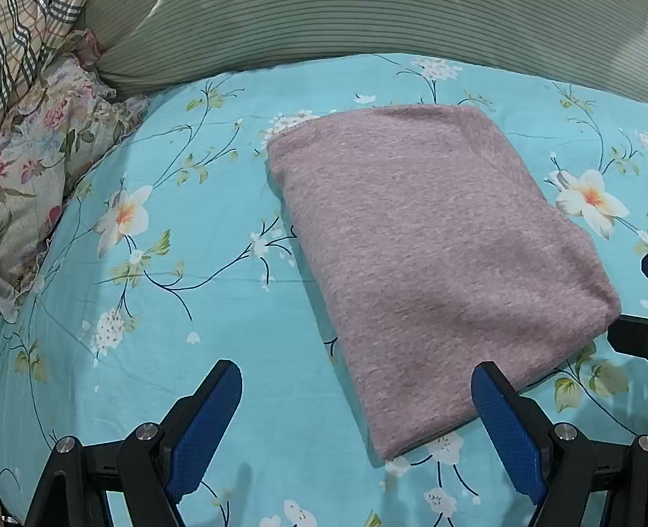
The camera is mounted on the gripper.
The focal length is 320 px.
Query: In the actual world, the spot at pixel column 476, row 498 is how far from the floral bed sheet at column 162, row 290?
Result: 34.1 centimetres
Query: In the actual world, the spot at pixel column 290, row 486 is how far from the folded pink garment at column 426, row 259?
Result: 20.0 centimetres
Query: In the actual world, the spot at pixel column 187, row 95 is how far from the spot at pixel column 569, row 298?
Result: 61.7 centimetres
Query: In the actual world, the spot at pixel column 113, row 158 is how far from the spot at pixel column 269, row 172?
Result: 31.3 centimetres
Query: Checking: how far is the spot at pixel column 189, row 181 from my camera right now?
Result: 38.9 centimetres
Query: Which one is closer to the lens, the floral bed sheet at column 162, row 290 or the folded pink garment at column 426, row 259, in this image?
Result: the folded pink garment
Query: what depth is the spot at pixel column 569, row 298 at
Result: 20.9 centimetres
